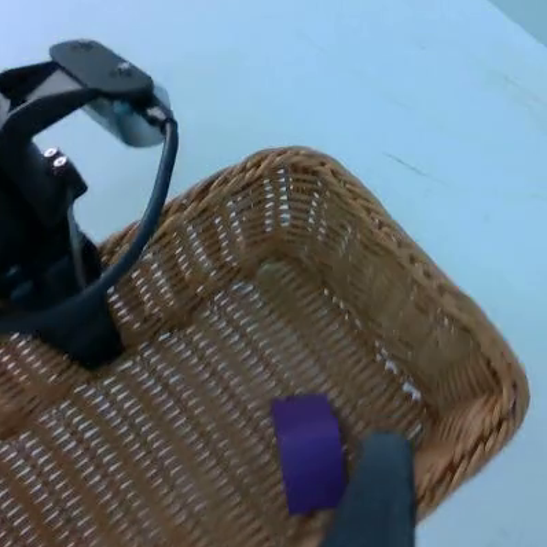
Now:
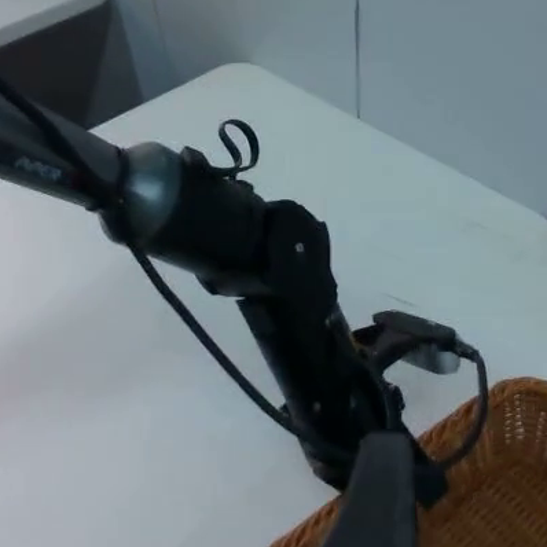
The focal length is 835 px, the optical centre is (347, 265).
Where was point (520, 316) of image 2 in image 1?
[543, 204]
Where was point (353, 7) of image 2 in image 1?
out of view
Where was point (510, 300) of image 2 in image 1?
[535, 182]
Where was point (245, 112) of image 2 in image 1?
out of view
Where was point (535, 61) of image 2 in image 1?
out of view
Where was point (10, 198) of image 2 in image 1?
out of view
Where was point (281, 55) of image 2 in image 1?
out of view
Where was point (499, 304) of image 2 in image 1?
[521, 185]
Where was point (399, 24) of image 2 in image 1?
out of view
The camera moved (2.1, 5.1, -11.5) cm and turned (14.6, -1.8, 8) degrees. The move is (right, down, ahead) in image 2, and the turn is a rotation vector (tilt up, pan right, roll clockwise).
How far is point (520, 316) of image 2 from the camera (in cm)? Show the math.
Match in image 1: (543, 204)
Lens distortion: small
With the camera's turn undone = (543, 204) rotated by (-14.6, 1.8, -8) degrees = (577, 389)
Parallax in y = 389 - 316 = 73 px
Pixels from centre = 389 - 265 = 124 px
Depth = (focal length * move down - pixels from centre * move ahead) / parallax = (835 * 5.1 - 124 * (-11.5)) / 73 = (4258.5 - (-1426)) / 73 = 5684.5 / 73 = 77.9 cm
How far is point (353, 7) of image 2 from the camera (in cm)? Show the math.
Match in image 1: out of view, so can't triangulate
Estimated depth ≈ 93.2 cm
